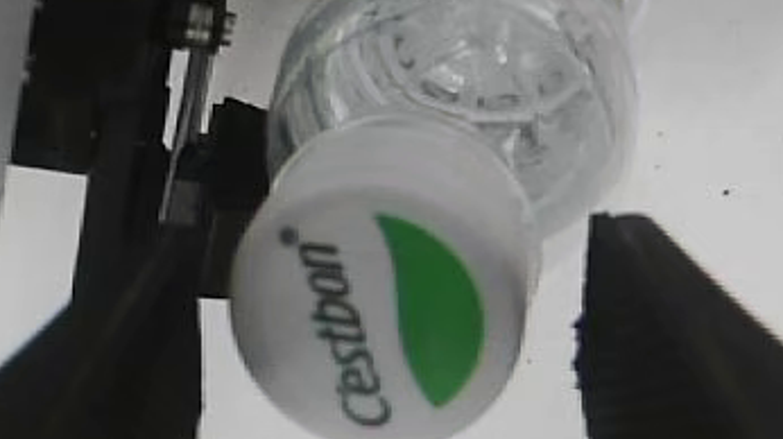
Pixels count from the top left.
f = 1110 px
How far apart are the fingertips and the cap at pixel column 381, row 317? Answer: around 1.6 centimetres
